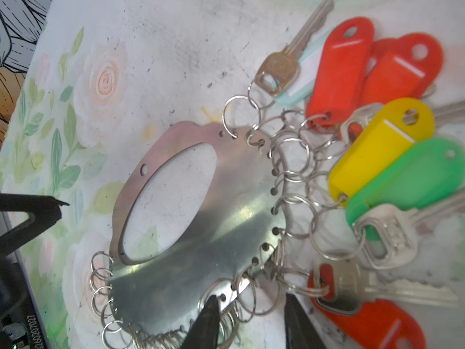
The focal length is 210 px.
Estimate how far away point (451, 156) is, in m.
0.079
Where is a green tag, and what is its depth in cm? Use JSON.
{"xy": [426, 174], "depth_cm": 8.2}
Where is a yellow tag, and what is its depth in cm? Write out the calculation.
Position in the image: (387, 137)
Opposite edges: (363, 130), (389, 164)
Size in the image = √((389 − 363)² + (164 − 130)²) = 43 px
Physical size ≈ 1.7 cm
Distance = focal length × physical size ÷ size in the image = 210 × 1.7 ÷ 43 = 8.3 cm
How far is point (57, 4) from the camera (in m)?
0.250
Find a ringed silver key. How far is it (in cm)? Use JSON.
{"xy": [359, 286], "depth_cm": 9.3}
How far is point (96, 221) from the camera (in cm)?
18.9
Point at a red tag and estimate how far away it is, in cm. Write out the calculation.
Position in the image: (348, 44)
Opposite edges: (319, 64), (363, 77)
Size in the image = √((363 − 319)² + (77 − 64)²) = 46 px
Physical size ≈ 2.2 cm
Distance = focal length × physical size ÷ size in the image = 210 × 2.2 ÷ 46 = 10.0 cm
